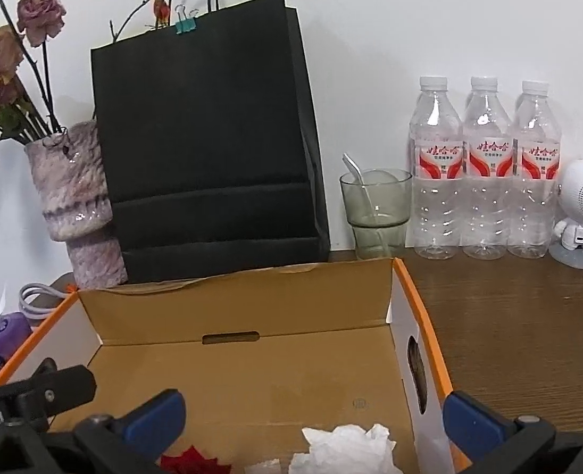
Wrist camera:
<question>Say whether the point at [196, 326] is located less than 6 inches from the camera that shot this. Answer yes or no.</question>
<answer>No.</answer>
<question>i need the depth for the point at [510, 286]</question>
<answer>From the lens, the point at [510, 286] is about 15.4 inches away.</answer>
<question>Along the viewing direction, how far away is the point at [160, 110]?</question>
<answer>From the viewpoint of this photo, the point at [160, 110] is 16.2 inches away.</answer>
